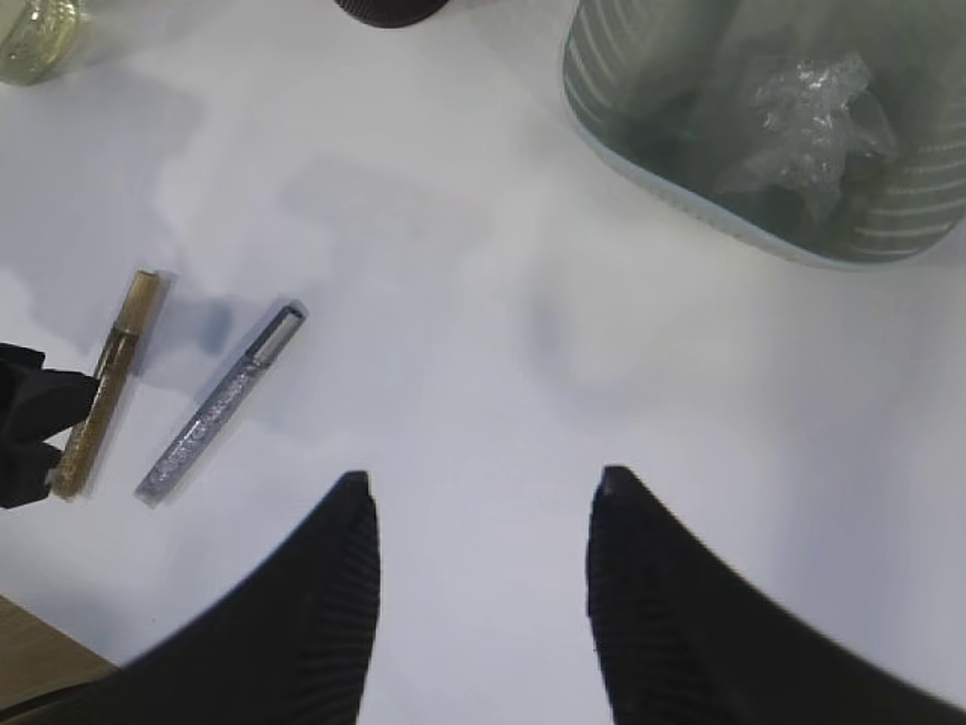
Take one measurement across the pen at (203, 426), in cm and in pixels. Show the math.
Real span ~ 13.1 cm
Edge pixels: (144, 502), (296, 308)
Apparent span = sqrt((296 - 144)**2 + (502 - 308)**2) = 246 px
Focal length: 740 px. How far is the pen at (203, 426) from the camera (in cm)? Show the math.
Distance = focal length * real span / apparent span = 740 * 13.1 / 246 = 39.4 cm
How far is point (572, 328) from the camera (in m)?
0.354
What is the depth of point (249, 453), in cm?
38.9
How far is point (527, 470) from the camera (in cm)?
35.8
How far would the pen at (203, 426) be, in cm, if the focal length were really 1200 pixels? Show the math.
Distance = focal length * real span / apparent span = 1200 * 13.1 / 246 = 63.9 cm
